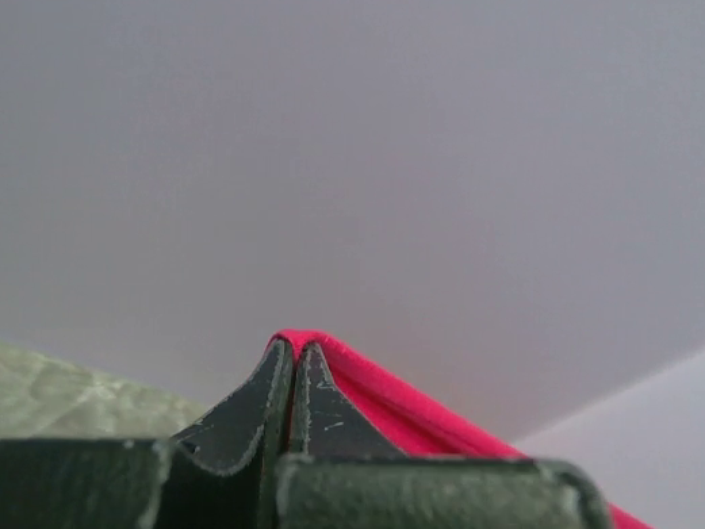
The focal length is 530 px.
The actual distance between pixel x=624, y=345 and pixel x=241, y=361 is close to 22.2 in.
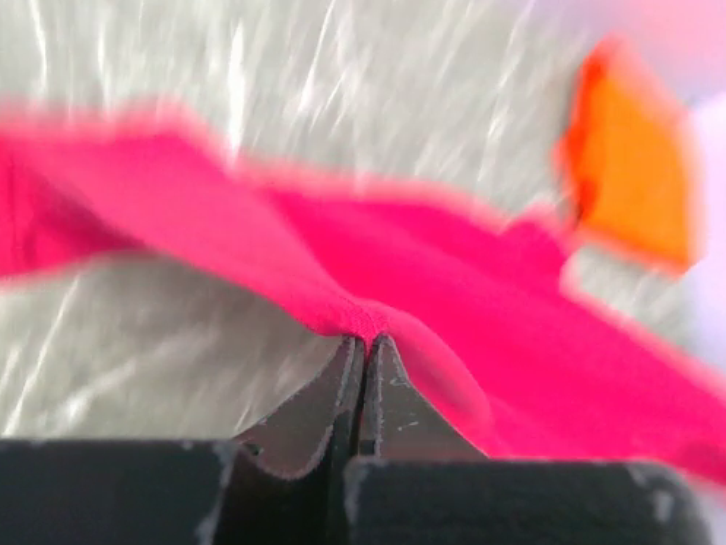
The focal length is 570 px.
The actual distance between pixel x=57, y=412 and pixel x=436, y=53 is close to 17.3 in.
